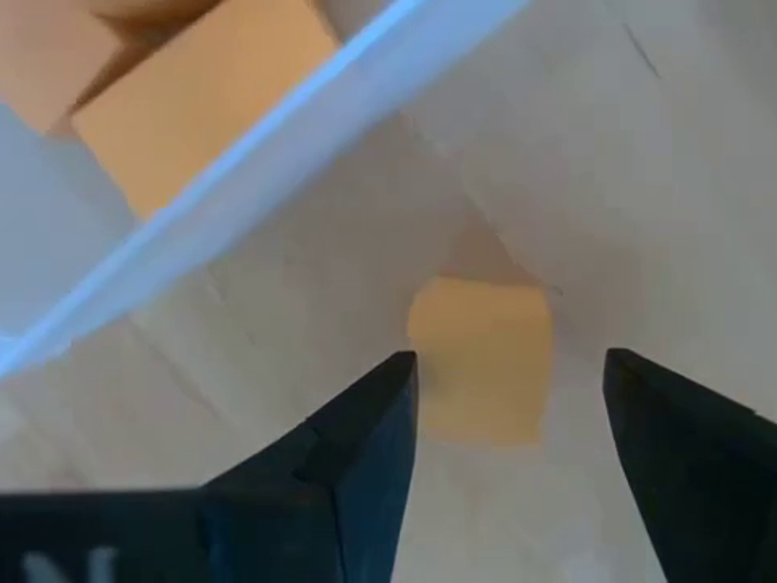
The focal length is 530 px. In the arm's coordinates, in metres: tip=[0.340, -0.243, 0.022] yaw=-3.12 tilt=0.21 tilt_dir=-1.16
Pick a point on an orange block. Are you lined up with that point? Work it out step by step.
Orange block: pixel (479, 358)
Going straight down, the gripper lands at: (515, 360)
Gap right in the image ~ -0.009 m
Gap up in the image ~ 0.001 m
Image right, in the arm's axes = (cos(yaw), sin(yaw)) = (cos(-3.12), sin(-3.12)) = (-1.000, -0.022)
Image up, in the arm's axes = (-sin(yaw), cos(yaw)) = (0.022, -1.000)
Move = gap right * image right + gap up * image up = -0.009 * (-1.000, -0.022) + 0.001 * (0.022, -1.000) = (0.009, -0.001) m
Goal = tip + move = (0.340, -0.243) + (0.009, -0.001) = (0.349, -0.244) m
Distance to move = sqrt(0.009**2 + (-0.001)**2) = 0.009 m
Lined up (within 0.02 m)? 0.009 < 0.02, so yes
